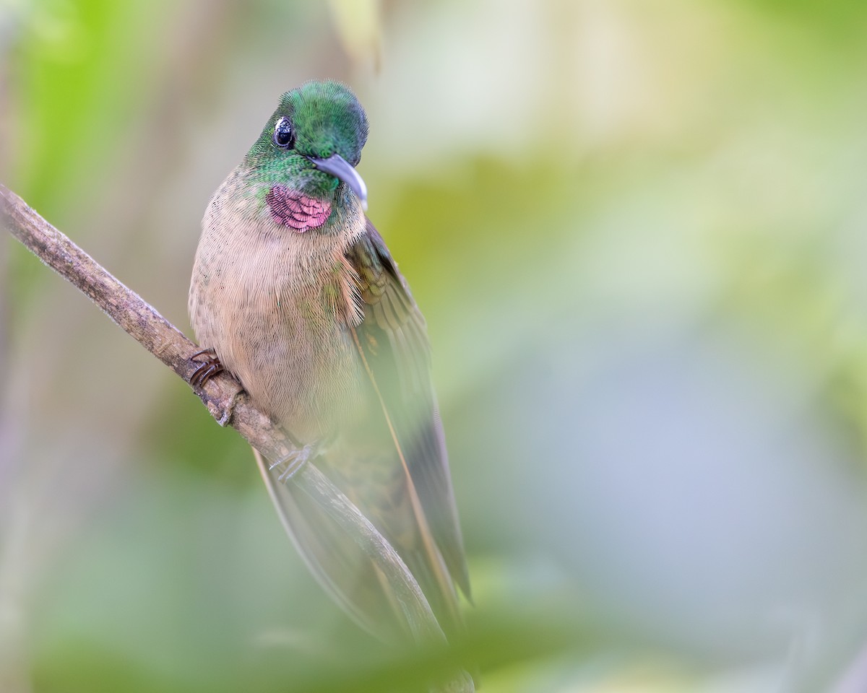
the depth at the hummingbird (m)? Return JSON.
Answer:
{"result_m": 0.226}
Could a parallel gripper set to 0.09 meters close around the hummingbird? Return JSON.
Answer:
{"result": true}
